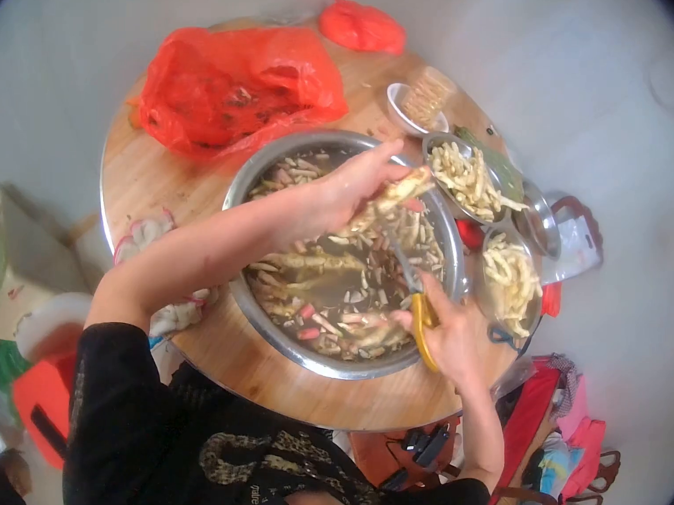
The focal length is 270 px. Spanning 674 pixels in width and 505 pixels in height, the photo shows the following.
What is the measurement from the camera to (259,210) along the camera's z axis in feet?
0.85

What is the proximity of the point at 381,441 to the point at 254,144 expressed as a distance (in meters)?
0.84

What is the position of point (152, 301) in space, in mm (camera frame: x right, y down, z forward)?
(-173, 45, 211)

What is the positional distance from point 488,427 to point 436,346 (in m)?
0.16

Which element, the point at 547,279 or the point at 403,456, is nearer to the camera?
the point at 403,456

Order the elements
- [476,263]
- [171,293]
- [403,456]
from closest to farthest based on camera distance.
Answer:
[171,293] < [476,263] < [403,456]

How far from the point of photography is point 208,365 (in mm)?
347

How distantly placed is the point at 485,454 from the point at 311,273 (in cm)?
37.7

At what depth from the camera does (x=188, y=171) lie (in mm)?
406

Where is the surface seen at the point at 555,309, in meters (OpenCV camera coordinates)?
(1.020, 0.255, 0.944)

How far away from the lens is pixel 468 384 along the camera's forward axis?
284mm

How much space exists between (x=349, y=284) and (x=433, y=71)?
22.35 inches

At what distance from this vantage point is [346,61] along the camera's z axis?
661 millimetres

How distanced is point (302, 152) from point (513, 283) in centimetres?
49.1

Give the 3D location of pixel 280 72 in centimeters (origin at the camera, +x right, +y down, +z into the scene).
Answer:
(-9.1, -30.1, 37.5)

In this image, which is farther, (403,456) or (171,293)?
(403,456)

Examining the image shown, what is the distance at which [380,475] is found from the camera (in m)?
0.64

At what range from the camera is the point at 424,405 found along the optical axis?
0.44 metres

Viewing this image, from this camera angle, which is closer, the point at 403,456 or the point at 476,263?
the point at 476,263

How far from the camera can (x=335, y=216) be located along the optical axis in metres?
0.28

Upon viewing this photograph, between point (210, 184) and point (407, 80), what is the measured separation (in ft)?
2.42

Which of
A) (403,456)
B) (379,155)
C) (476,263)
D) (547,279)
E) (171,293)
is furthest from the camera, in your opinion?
(547,279)

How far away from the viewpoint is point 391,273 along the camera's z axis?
38.8cm
